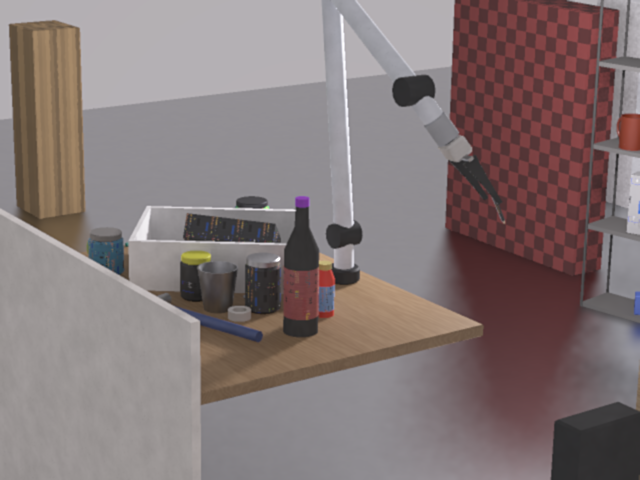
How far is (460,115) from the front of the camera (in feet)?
19.966

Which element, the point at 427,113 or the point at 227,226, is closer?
the point at 427,113

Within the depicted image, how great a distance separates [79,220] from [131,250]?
9.222 feet

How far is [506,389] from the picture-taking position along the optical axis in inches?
182.40

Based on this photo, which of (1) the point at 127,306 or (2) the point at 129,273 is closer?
(1) the point at 127,306

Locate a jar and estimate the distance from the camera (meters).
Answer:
(263,283), 3.405 meters

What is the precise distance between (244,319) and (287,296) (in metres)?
0.153

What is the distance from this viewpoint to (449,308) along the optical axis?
5332mm

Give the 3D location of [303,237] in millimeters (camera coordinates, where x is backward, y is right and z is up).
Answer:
(-3245, -35, 5)

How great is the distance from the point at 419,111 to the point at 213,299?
0.667m

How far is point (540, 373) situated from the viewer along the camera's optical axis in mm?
4762

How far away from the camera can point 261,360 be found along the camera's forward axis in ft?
10.373

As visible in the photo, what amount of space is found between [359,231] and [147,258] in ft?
1.652

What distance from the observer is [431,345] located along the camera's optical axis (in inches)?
130.52

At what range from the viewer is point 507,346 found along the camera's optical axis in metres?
4.984

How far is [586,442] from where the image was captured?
2316 mm

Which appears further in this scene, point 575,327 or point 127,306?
point 575,327

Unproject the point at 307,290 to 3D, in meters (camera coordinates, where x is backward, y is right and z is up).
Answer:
(-3.266, -0.027, -0.108)
